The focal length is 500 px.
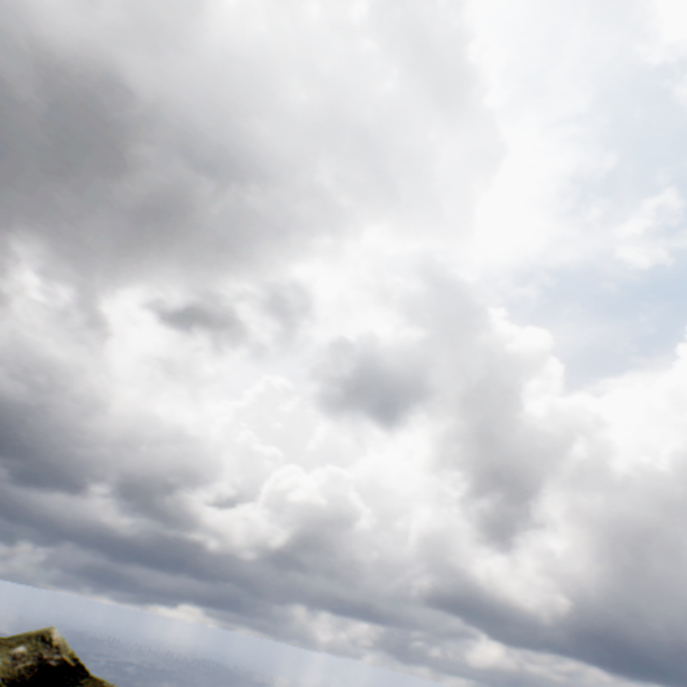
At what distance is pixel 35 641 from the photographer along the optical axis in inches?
1610

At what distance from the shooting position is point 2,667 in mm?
37326

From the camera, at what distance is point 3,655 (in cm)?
3919

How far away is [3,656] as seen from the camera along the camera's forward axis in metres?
38.9

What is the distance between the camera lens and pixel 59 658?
40.7 metres

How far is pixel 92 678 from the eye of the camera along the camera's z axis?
40.4 meters
